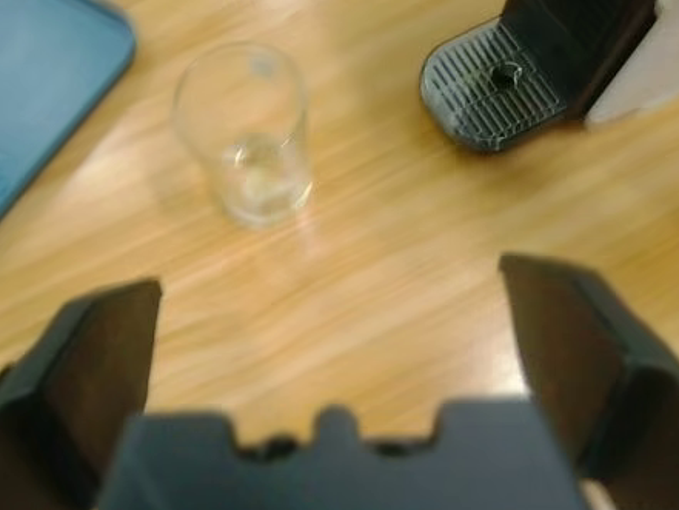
In this image, which is closer: point (111, 382) or point (51, 139)? -> point (111, 382)
the depth at point (294, 171)? -> 27.8 cm
In this picture, how far from the camera is point (565, 233)? -> 31.1 cm
Not the pixel distance, the real one: how far is point (294, 171) from point (545, 350)? -> 20.5 cm
